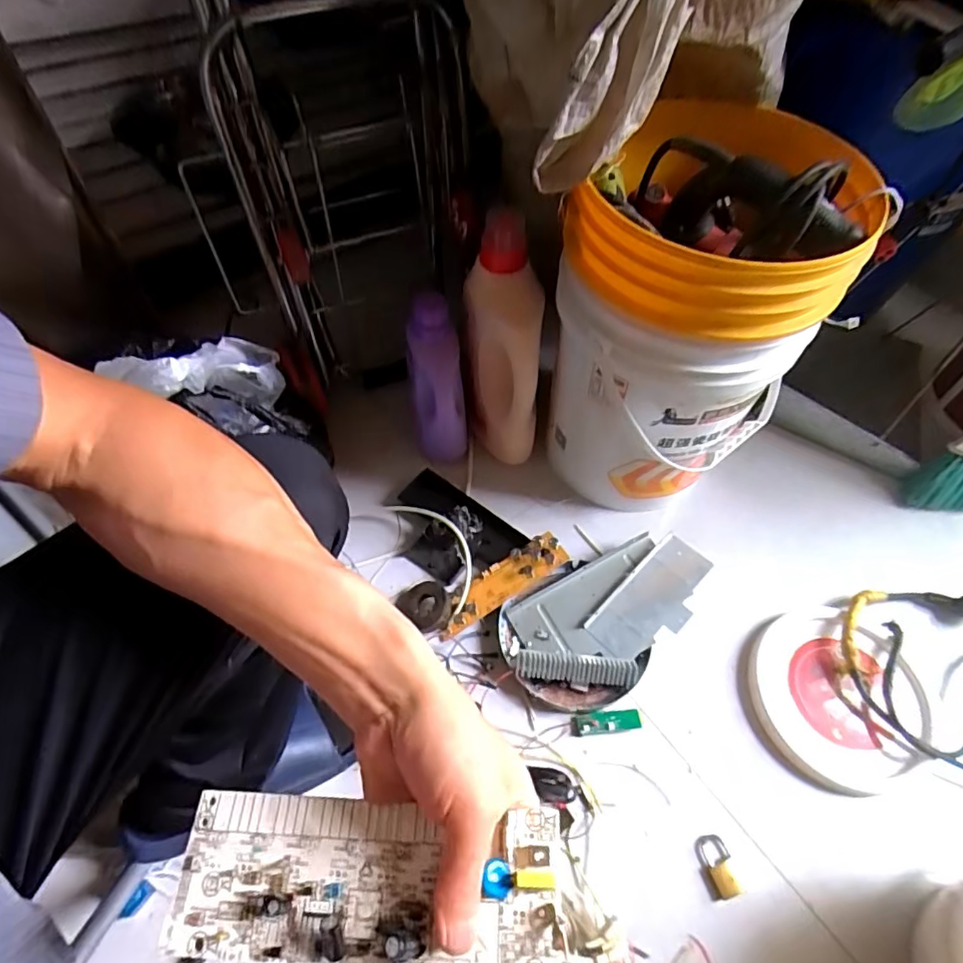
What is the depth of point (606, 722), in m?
0.72
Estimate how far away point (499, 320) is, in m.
0.77
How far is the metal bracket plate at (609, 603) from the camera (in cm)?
77.3
